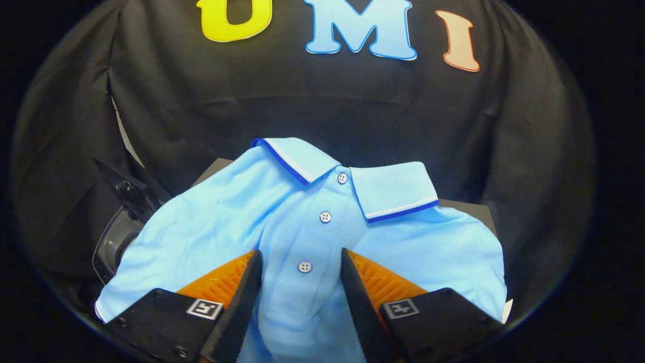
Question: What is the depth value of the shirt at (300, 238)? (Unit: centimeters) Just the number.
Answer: 15.3

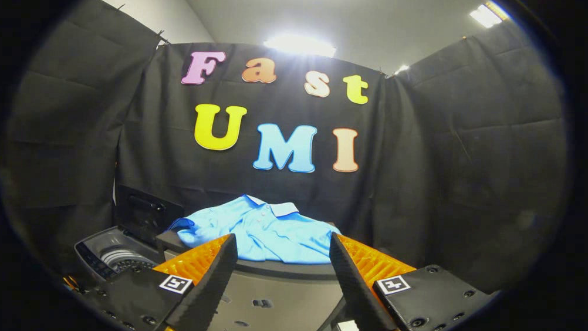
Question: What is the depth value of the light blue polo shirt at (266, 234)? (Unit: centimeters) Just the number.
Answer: 39.5

